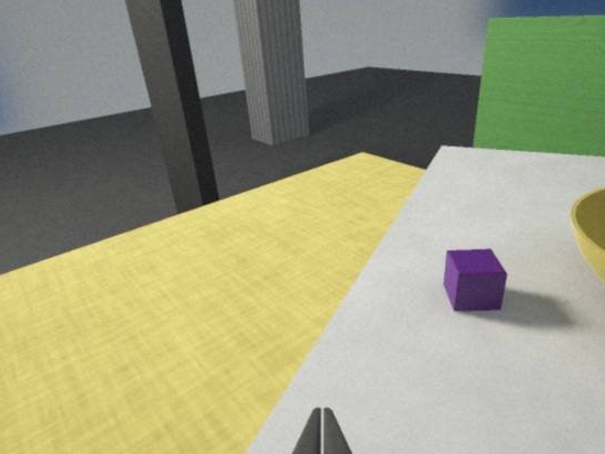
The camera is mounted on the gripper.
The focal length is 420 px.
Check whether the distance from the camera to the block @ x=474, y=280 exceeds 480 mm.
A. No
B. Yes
A.
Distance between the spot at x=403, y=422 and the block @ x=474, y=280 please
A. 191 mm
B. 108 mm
B.
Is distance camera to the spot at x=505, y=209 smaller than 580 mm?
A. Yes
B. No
A.
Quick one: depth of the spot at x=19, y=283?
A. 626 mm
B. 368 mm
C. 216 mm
B.
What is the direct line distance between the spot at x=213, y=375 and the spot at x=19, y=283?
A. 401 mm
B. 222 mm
B.
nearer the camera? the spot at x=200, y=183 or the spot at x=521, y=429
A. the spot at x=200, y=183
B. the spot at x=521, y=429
B.
